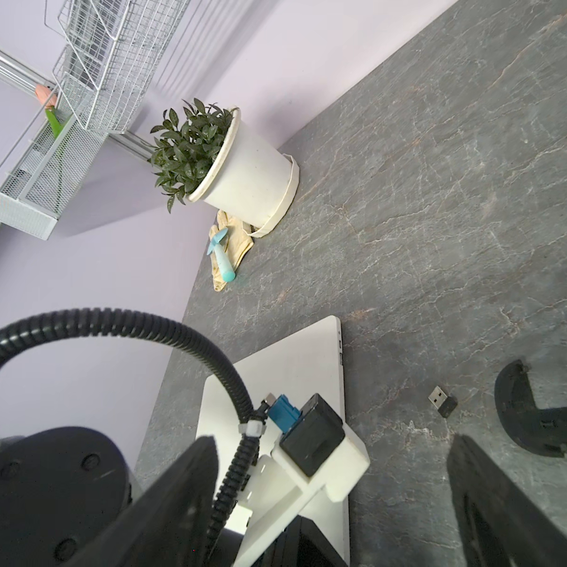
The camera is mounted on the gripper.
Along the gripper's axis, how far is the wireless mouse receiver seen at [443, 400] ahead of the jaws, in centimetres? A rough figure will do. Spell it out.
twelve centimetres
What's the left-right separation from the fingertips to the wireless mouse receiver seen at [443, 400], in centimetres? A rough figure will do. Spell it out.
right by nine centimetres
